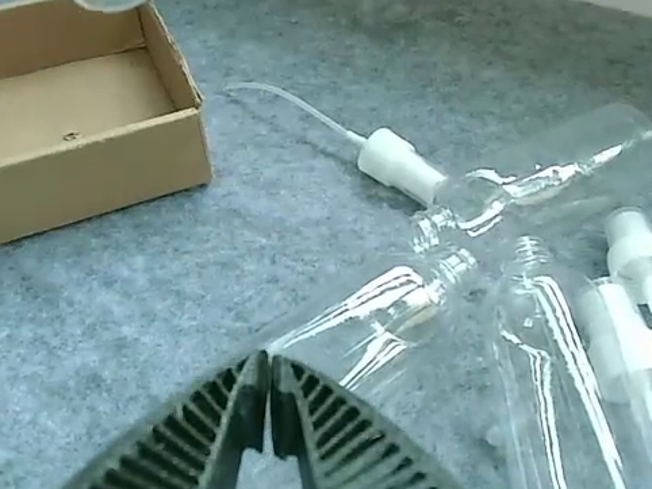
Input: Which of point (192,320) and point (595,477) is at the front, depth-wise?
A. point (595,477) B. point (192,320)
Output: A
Input: What's the camera's distance to point (338,436)?
A. 4.9 cm B. 10.1 cm
Output: B
Input: How far off is point (595,477) from point (503,345)?
A. 5.2 cm B. 11.0 cm C. 2.5 cm D. 1.2 cm
Output: A
